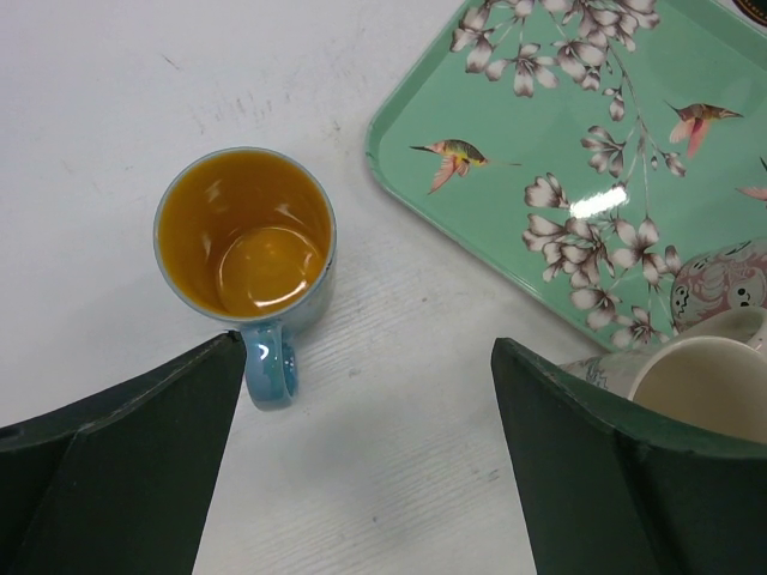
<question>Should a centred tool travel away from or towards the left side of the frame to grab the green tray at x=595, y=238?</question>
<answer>away from</answer>
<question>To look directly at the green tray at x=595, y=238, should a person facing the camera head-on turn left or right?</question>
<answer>left</answer>
